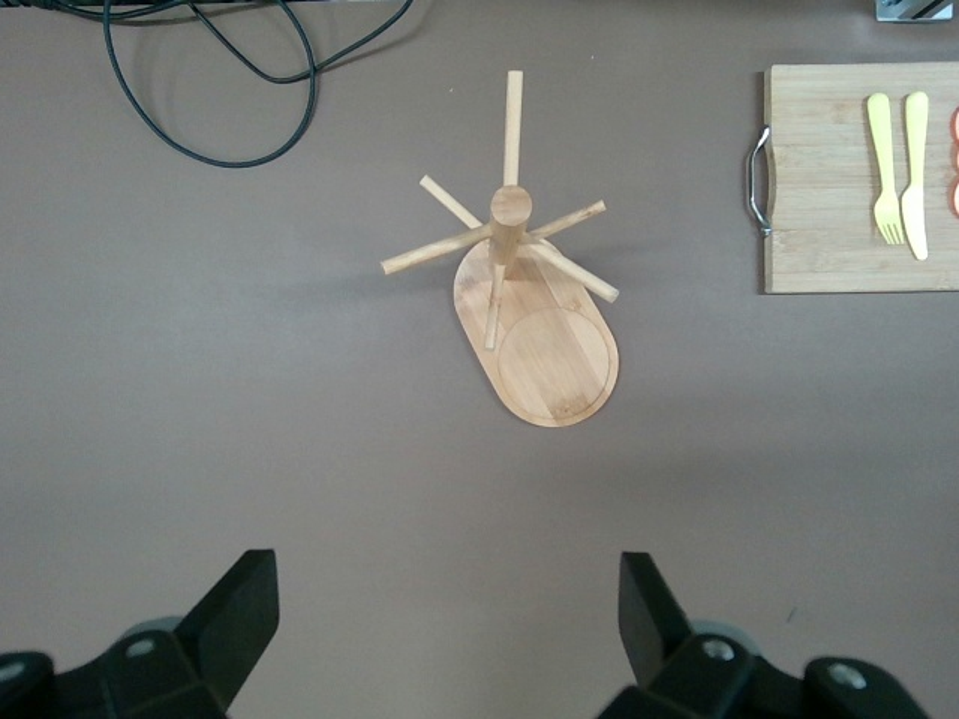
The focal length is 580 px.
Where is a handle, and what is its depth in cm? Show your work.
Position in the image: (880, 116)
Edges: (878, 93), (883, 189)
Apparent size = √((883 − 878)² + (189 − 93)²) = 96 px
Physical size ≈ 9.9 cm
Depth = focal length × physical size / apparent size = 580 × 9.9 / 96 = 59.8 cm
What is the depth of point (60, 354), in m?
0.626
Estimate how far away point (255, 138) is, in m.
0.621
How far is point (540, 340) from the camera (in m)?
0.620
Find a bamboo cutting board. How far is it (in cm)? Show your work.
Position in the image: (824, 246)
Edges: (862, 65), (862, 291)
Apparent size = 291 − 65 = 226 px
Physical size ≈ 23.6 cm
Depth = focal length × physical size / apparent size = 580 × 23.6 / 226 = 60.6 cm
